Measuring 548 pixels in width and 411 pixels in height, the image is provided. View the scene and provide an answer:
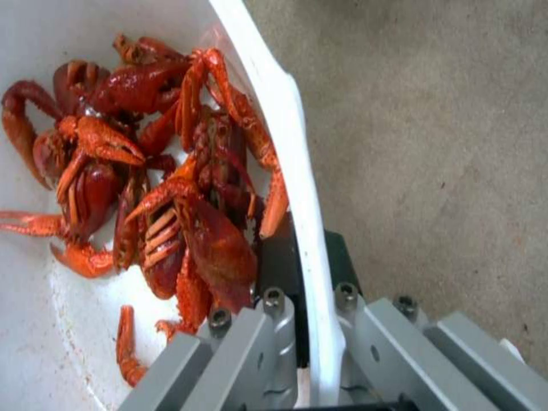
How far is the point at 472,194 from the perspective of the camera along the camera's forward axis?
612 millimetres

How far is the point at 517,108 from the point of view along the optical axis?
1.871ft

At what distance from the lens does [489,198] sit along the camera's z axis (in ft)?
1.98

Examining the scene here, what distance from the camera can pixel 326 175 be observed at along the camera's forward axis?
0.71m

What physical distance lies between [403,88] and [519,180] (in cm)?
27.7

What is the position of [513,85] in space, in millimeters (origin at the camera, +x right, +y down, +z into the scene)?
(487, -184, 568)

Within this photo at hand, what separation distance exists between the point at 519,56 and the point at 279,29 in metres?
0.51

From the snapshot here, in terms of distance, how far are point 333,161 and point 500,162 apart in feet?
1.15

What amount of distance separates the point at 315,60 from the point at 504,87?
39.6 cm

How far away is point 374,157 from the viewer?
2.192 ft

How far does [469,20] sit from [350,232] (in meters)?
0.42

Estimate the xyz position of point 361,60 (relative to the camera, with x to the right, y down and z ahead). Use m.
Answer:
(0.204, -0.254, 0.652)

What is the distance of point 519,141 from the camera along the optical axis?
576 mm

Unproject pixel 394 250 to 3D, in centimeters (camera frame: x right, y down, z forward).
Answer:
(29.1, 8.1, 67.9)

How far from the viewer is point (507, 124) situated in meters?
0.58

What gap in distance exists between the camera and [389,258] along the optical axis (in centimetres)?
68.5

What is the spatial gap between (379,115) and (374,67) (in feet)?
0.27

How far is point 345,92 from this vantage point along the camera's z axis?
26.44 inches
